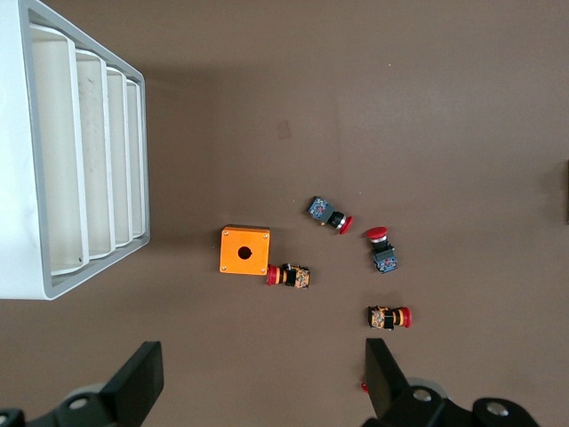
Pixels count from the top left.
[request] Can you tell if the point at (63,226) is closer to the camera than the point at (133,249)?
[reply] yes
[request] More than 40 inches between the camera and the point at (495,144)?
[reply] no
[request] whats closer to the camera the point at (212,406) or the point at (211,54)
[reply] the point at (211,54)
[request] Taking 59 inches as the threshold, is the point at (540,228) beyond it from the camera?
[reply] no
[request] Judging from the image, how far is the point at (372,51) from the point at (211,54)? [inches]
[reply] about 10.8 inches
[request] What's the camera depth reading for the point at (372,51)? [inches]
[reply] about 23.1 inches
